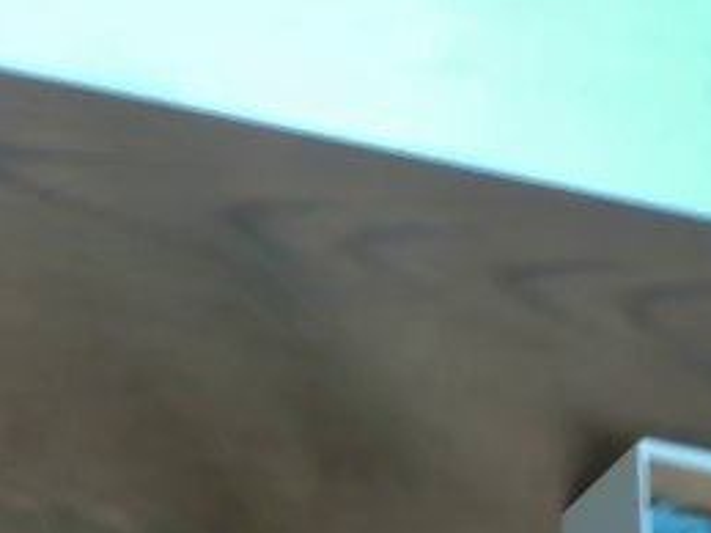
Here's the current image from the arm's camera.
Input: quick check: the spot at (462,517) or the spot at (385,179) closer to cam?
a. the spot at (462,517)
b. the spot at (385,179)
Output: a
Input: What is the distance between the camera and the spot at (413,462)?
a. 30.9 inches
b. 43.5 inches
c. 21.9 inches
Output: c
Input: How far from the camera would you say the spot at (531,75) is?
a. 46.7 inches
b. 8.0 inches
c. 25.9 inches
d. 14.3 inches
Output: c
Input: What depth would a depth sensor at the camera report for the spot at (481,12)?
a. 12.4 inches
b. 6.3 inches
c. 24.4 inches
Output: c
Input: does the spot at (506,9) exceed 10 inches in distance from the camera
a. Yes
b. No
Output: a
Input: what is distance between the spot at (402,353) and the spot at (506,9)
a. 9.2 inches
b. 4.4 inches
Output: a
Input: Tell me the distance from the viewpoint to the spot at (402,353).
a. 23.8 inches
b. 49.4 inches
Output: a
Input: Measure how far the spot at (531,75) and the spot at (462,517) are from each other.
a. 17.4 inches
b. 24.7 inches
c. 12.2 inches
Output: c
